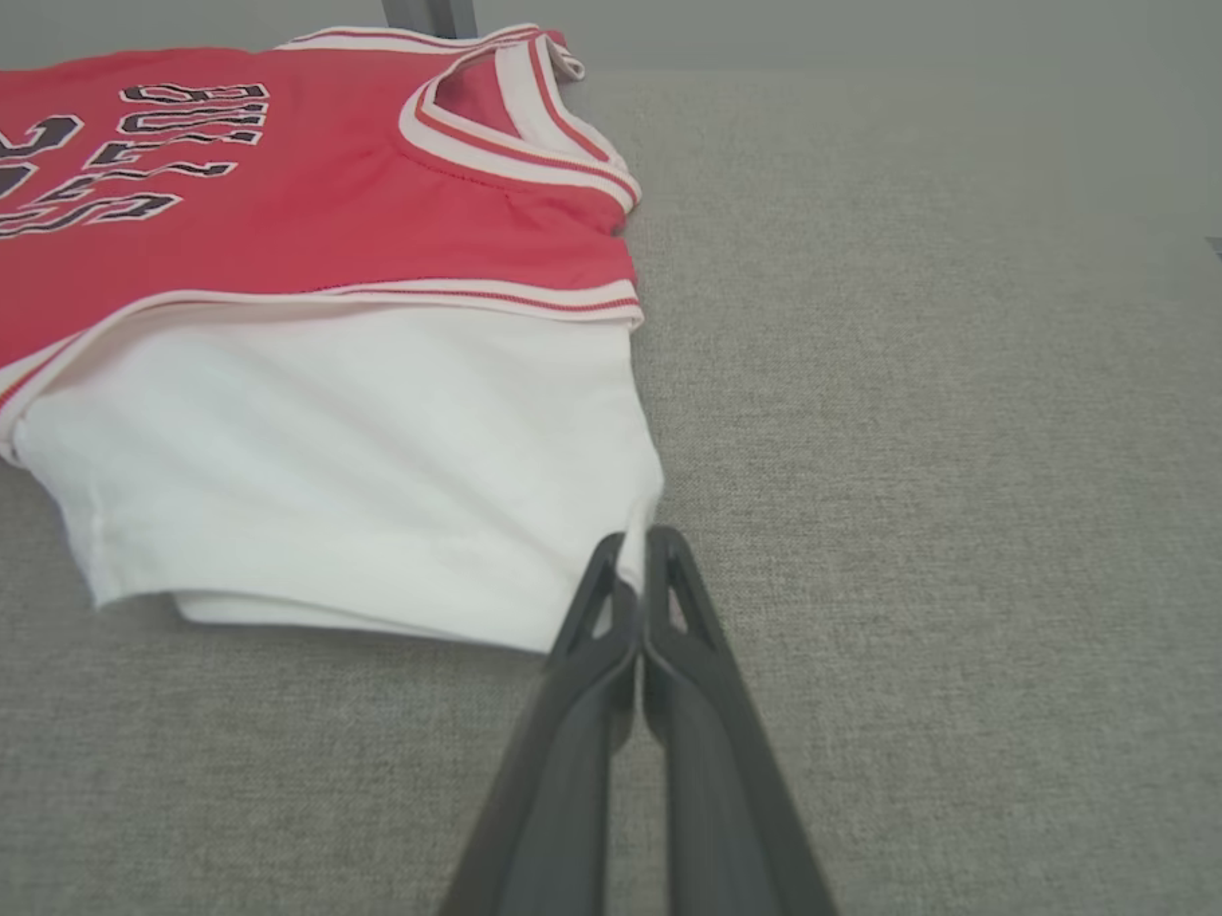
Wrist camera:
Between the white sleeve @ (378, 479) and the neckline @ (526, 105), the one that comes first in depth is the white sleeve.
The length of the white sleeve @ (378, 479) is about 12.9 centimeters.
